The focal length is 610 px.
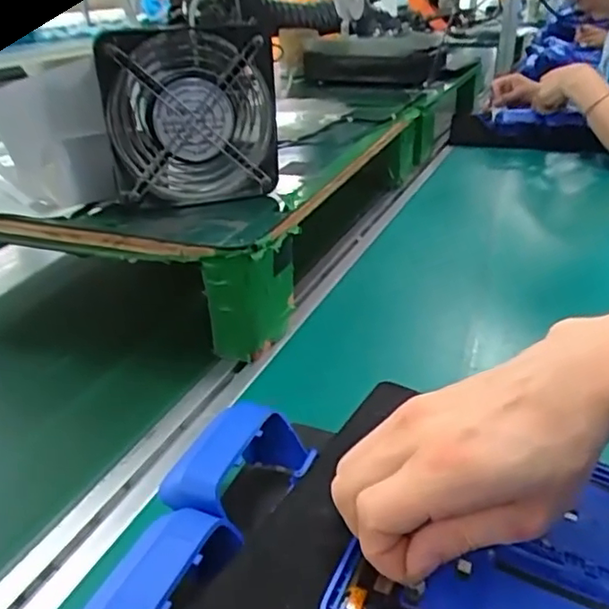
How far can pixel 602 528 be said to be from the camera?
1.026 feet

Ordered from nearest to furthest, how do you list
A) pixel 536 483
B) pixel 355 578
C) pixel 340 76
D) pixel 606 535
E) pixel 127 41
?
pixel 536 483, pixel 355 578, pixel 606 535, pixel 127 41, pixel 340 76

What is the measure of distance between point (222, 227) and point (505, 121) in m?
0.827

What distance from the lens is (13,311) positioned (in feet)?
2.114

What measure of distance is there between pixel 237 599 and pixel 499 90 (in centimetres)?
119.0

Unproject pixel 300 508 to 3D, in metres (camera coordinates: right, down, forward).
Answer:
(-0.002, 0.104, 0.309)

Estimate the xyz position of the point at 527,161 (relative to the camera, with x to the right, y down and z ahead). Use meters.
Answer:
(0.404, -0.259, 1.105)

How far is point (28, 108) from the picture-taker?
0.503m

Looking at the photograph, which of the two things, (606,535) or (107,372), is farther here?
(107,372)

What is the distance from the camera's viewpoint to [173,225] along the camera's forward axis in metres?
0.516

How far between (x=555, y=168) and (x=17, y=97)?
88.2cm

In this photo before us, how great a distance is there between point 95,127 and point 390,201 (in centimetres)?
49.1

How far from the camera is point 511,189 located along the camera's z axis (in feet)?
3.121

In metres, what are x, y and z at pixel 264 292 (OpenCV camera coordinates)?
(-0.033, -0.010, 0.506)

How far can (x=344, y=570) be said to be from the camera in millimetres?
273

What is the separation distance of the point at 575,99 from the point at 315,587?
1.041 metres

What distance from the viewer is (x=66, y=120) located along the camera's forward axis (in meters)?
0.523

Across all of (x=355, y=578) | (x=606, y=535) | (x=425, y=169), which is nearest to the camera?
(x=355, y=578)

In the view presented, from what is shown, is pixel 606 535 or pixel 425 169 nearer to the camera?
pixel 606 535

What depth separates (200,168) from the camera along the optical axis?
0.552 meters

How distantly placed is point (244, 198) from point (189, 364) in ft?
0.549

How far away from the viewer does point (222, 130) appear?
0.541 m

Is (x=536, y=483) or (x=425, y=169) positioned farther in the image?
(x=425, y=169)
